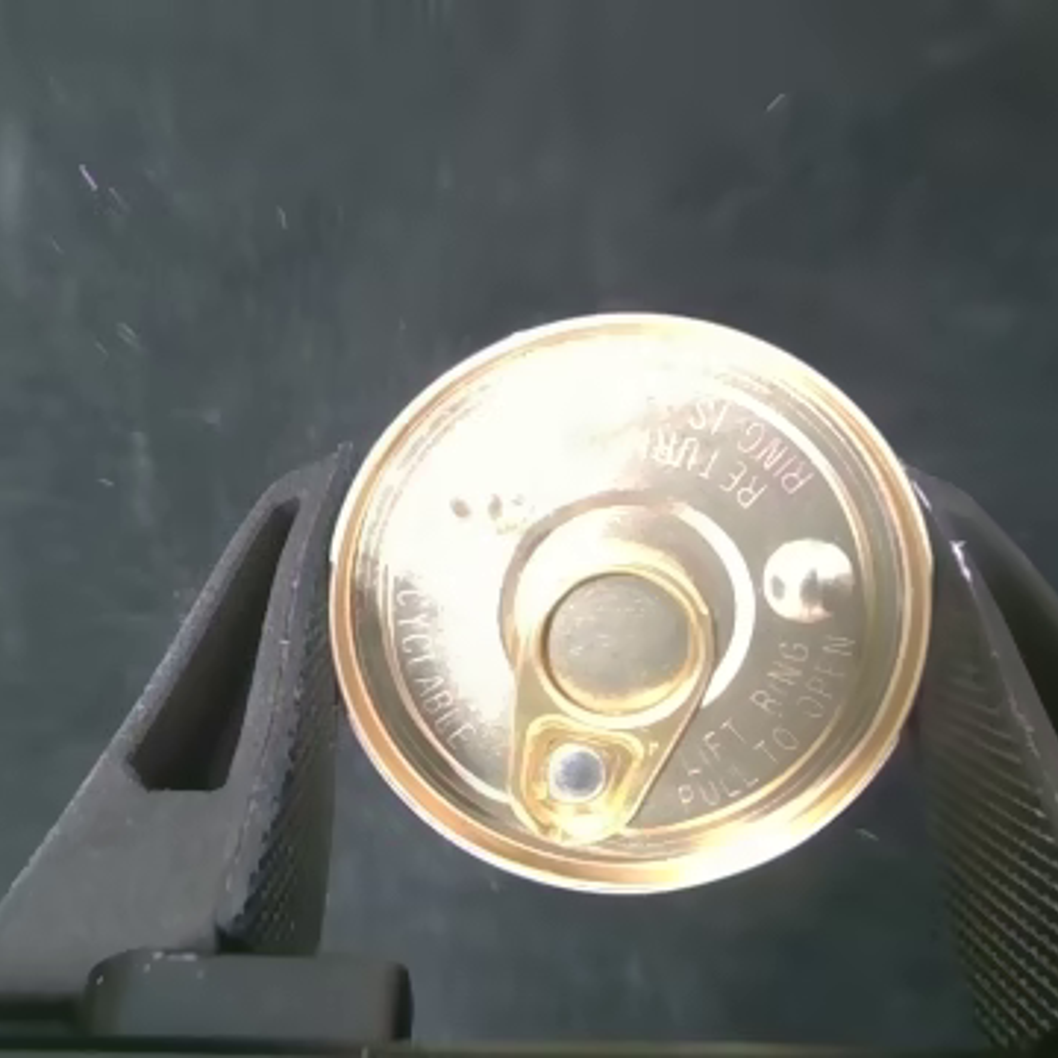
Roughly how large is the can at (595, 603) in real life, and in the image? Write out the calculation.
Physical size ~ 6.6 cm
Opposite edges: (330, 603), (927, 603)
Apparent size = 927 - 330 = 597 px
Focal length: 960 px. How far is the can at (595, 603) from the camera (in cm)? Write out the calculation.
Depth = focal length * physical size / apparent size = 960 * 6.6 / 597 = 10.6 cm
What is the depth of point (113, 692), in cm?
16.0
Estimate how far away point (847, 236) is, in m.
0.145
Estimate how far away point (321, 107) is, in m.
0.142
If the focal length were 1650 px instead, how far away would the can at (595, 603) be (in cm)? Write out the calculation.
Depth = focal length * physical size / apparent size = 1650 * 6.6 / 597 = 18.2 cm
